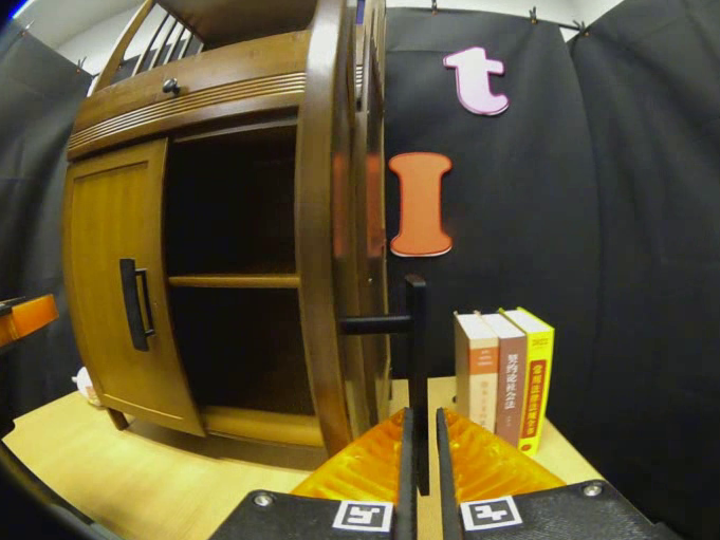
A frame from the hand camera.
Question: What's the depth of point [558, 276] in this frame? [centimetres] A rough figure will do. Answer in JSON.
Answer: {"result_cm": 88}

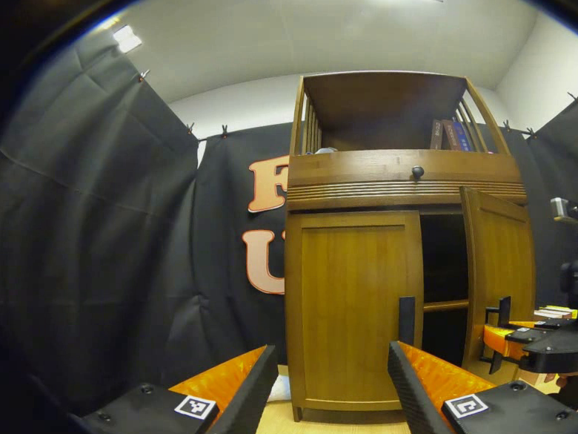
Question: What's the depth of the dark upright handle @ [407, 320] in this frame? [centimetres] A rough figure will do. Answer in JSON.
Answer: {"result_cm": 36}

